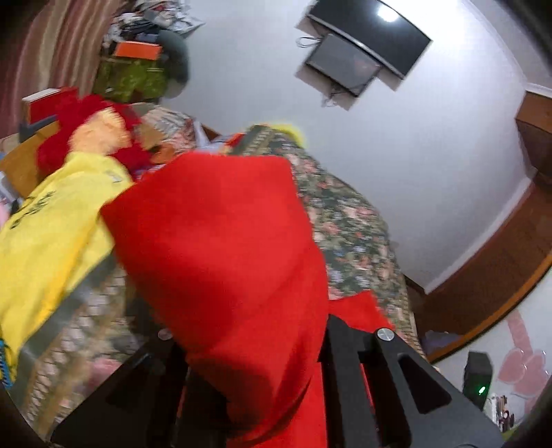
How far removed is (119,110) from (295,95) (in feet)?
3.753

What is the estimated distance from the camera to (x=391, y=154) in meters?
1.291

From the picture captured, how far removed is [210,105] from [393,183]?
1.464 metres

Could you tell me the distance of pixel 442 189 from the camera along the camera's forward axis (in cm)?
132.1

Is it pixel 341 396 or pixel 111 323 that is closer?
pixel 341 396

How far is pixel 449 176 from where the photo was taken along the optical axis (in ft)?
4.105

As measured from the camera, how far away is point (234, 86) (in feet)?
3.999

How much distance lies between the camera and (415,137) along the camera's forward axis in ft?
3.855

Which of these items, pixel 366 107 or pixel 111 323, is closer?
pixel 111 323

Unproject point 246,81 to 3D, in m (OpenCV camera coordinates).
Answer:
(-0.200, -0.946, 1.192)

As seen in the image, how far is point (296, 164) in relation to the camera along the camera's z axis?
621 mm

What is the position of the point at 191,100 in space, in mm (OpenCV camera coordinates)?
(-635, -913, 1301)

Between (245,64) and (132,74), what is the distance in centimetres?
74.1

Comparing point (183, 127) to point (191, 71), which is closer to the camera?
point (183, 127)

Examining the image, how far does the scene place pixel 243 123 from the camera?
1.364 metres

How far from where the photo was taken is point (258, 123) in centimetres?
135.4

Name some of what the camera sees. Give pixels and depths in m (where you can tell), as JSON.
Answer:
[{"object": "wall-mounted TV", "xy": [373, 38]}, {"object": "yellow garment", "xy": [52, 221]}, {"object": "bedspread", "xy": [348, 221], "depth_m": 0.644}]

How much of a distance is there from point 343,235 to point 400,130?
111.9cm
